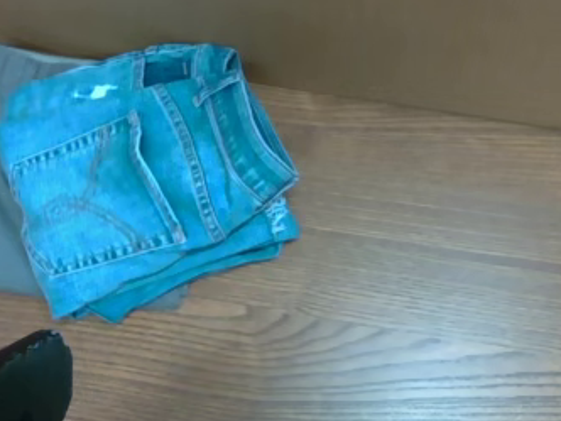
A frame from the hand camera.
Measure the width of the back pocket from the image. Roughly 11.9 cm
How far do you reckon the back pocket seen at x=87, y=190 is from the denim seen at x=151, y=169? Roughly 6.2 cm
